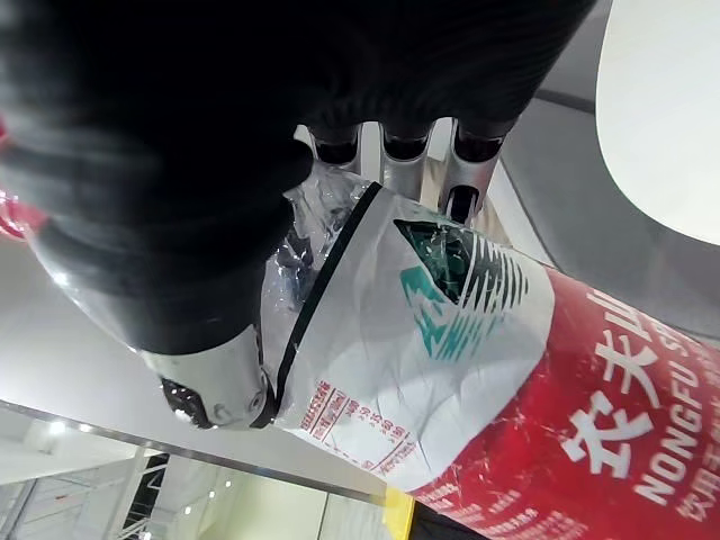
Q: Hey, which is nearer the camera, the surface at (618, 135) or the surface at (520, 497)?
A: The surface at (520, 497)
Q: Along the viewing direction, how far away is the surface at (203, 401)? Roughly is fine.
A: Approx. 7 centimetres
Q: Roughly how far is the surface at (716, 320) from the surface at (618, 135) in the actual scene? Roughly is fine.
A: Approx. 33 centimetres
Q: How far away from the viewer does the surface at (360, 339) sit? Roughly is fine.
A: Approx. 9 centimetres
